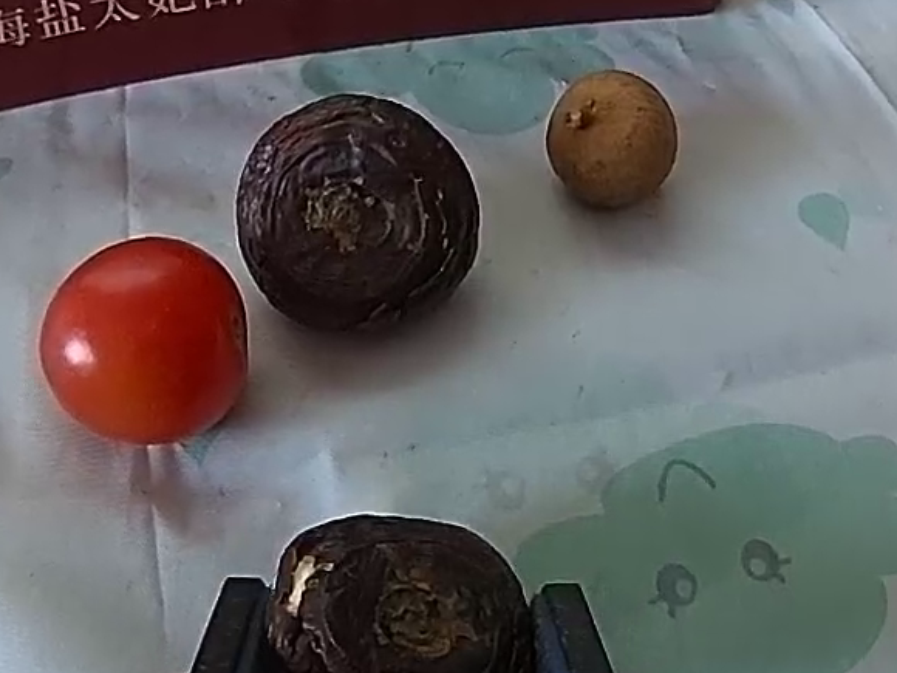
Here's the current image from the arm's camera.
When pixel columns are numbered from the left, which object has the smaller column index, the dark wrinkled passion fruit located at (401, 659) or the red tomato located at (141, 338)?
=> The red tomato
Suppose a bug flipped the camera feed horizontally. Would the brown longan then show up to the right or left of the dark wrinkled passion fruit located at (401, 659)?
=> Left
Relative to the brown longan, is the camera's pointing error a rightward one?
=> No
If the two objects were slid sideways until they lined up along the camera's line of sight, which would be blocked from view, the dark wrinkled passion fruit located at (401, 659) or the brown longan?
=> The brown longan
